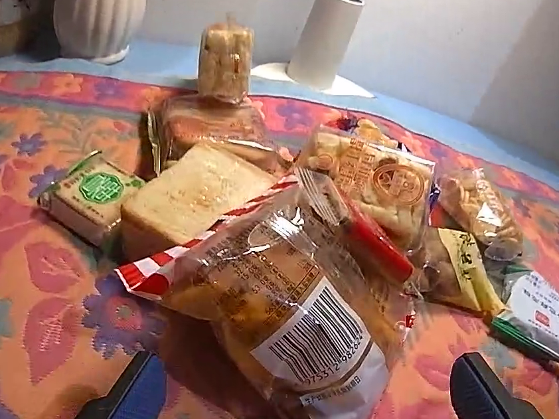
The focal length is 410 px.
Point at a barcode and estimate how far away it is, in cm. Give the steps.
Position in the image: (324, 339)
Edge pixels: (288, 368), (351, 310)
Apparent span = sqrt((351 - 288)**2 + (368 - 310)**2) = 86 px
Actual span ~ 3.1 cm
Depth = focal length * actual span / apparent span = 410 * 3.1 / 86 = 14.8 cm
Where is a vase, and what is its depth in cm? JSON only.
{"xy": [99, 9], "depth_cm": 28.6}
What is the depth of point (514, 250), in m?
0.27
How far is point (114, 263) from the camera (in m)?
0.19
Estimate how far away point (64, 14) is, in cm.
28.4
